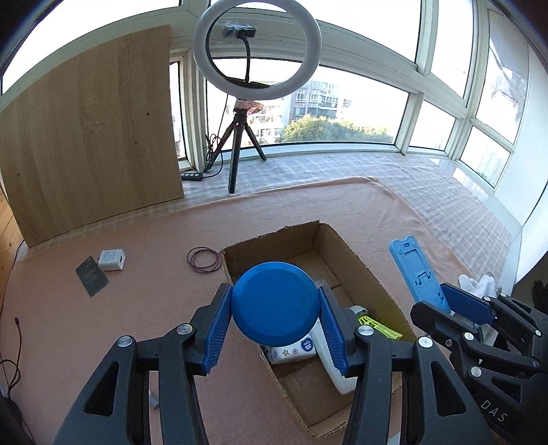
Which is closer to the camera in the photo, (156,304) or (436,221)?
(156,304)

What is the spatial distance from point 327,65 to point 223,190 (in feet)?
1.651

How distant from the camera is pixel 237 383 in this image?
20.7 centimetres

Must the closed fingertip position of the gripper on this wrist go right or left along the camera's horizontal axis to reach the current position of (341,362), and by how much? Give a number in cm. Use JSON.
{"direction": "right", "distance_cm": 2.6}

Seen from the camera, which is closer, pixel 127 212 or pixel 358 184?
pixel 127 212

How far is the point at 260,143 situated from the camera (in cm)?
62.5

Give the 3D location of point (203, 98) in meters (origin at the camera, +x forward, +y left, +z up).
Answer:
(0.416, 0.174, 0.328)

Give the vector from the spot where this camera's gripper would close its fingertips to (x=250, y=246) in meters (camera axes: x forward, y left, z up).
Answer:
(0.162, 0.034, 0.016)

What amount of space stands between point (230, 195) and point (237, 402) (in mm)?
406

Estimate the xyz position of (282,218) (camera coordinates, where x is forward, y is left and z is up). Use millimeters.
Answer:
(422, -15, 28)

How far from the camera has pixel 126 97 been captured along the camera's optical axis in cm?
27.6

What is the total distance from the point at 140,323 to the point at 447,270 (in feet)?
1.954

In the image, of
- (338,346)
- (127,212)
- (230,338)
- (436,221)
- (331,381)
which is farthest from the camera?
(436,221)

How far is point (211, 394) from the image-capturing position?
0.629 feet

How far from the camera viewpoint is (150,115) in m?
0.325

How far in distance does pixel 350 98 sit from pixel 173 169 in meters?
0.648

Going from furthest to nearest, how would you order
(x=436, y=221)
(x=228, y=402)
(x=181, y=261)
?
(x=436, y=221)
(x=181, y=261)
(x=228, y=402)

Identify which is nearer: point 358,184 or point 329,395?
point 329,395

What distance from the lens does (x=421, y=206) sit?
0.520m

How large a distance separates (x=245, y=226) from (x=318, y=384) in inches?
11.77

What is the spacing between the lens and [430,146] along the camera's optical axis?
0.990 m

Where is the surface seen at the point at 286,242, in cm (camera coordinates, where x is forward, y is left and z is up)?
(32.3, -1.7, -1.4)

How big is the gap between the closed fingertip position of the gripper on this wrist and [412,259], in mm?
105

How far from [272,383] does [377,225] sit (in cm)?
38.0

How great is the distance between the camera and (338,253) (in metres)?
0.311

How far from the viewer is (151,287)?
0.943ft

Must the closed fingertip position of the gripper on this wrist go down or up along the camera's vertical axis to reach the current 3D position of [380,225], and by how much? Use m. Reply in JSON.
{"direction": "up", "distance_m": 0.052}
